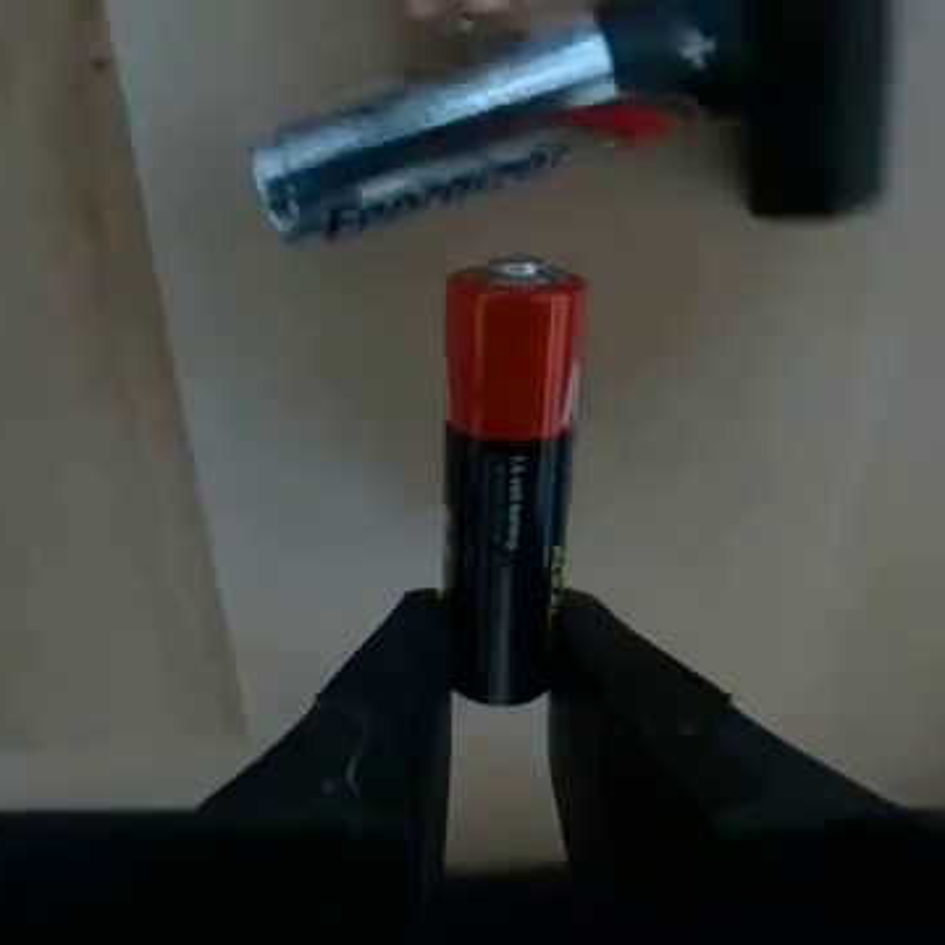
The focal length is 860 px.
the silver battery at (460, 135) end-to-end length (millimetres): 37
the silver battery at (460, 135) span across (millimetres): 12
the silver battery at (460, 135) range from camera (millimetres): 87
